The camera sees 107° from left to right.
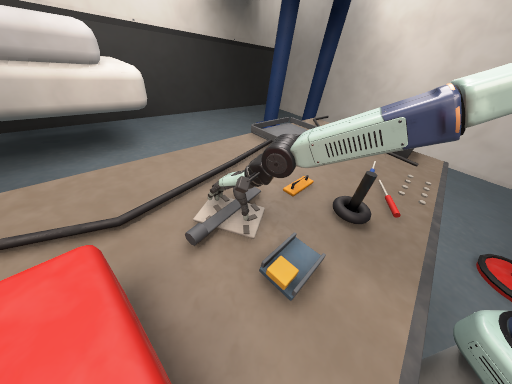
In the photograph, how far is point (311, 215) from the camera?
0.617 meters

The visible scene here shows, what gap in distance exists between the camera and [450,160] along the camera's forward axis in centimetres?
322.8

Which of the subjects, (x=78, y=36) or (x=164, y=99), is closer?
(x=78, y=36)

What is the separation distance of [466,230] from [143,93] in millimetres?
3683

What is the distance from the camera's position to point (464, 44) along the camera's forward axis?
8.857 feet

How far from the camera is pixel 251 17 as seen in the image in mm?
3812

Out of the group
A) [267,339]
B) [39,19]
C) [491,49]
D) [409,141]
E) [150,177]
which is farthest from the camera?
[491,49]

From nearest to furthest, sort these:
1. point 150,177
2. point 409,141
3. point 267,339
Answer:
point 409,141 → point 267,339 → point 150,177

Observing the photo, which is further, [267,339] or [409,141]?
[267,339]

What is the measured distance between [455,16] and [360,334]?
4.415m

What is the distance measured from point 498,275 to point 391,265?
71.12 inches

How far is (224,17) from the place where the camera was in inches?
135.57

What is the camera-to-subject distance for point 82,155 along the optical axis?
2.114 metres

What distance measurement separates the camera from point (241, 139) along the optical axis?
104.9cm

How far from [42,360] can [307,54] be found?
17.185 feet

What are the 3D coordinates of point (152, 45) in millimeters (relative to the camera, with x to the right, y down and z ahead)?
(-1569, -2221, 2885)

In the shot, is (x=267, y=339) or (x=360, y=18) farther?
(x=360, y=18)

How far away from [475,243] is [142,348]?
2.730 meters

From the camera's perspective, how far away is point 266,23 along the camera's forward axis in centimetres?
412.3

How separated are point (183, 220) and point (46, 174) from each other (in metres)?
2.176

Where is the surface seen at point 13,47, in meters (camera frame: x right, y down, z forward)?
(-1.744, -1.039, 1.369)

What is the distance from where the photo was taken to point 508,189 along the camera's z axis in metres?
2.875

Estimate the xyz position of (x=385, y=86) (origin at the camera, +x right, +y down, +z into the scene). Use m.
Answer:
(2.349, -1.914, 3.453)
